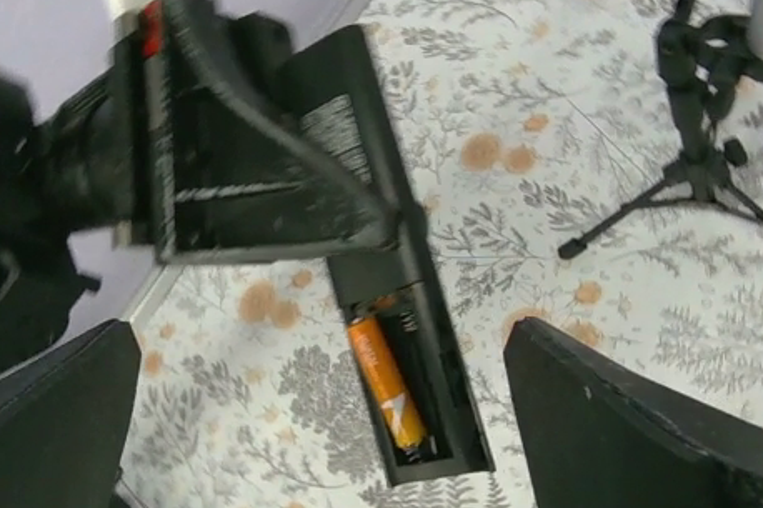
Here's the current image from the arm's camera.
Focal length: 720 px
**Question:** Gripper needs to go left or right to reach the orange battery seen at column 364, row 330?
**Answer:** Right

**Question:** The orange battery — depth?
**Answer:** 230 mm

